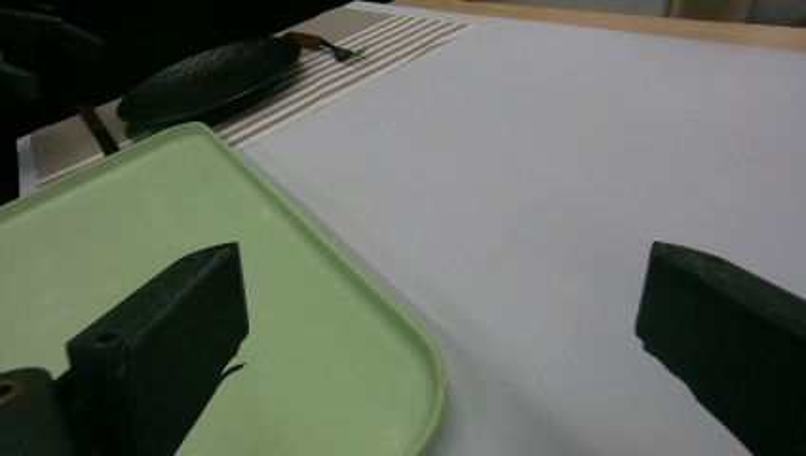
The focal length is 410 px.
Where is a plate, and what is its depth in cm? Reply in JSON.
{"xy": [219, 76], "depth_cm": 48.3}
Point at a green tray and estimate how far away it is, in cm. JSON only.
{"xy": [337, 388], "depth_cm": 16.7}
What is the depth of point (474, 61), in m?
0.39
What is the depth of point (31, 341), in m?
0.22
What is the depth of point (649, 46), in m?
0.35
